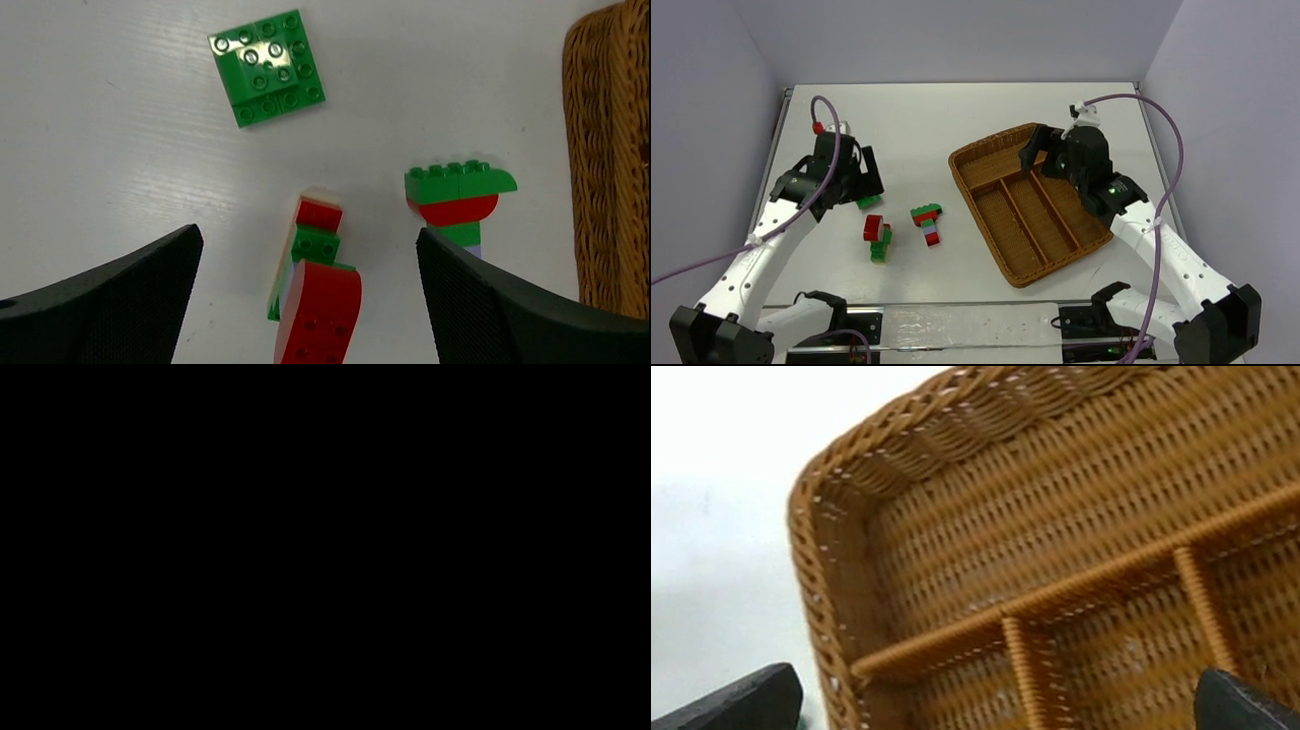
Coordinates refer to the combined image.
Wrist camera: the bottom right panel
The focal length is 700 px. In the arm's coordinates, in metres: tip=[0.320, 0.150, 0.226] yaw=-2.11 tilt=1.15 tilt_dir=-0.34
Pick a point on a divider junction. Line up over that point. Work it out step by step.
Divider junction: at (1014, 623)
Where the gripper would land: (1187, 724)
Gap right in the picture ≈ -0.065 m
Gap up in the picture ≈ 0.045 m
Picture right, in the arm's axes = (cos(yaw), sin(yaw)) = (cos(-2.11), sin(-2.11)) = (-0.513, -0.858)
Picture up, in the arm's axes = (-sin(yaw), cos(yaw)) = (0.858, -0.513)
Move = gap right × picture right + gap up × picture up = -0.065 × (-0.513, -0.858) + 0.045 × (0.858, -0.513) = (0.072, 0.033) m
Goal = tip + move = (0.320, 0.150) + (0.072, 0.033) = (0.392, 0.183) m
Length of the move = √(0.072² + 0.033²) = 0.079 m
Already lined up (within 0.02 m)? 0.079 ≥ 0.02, so no
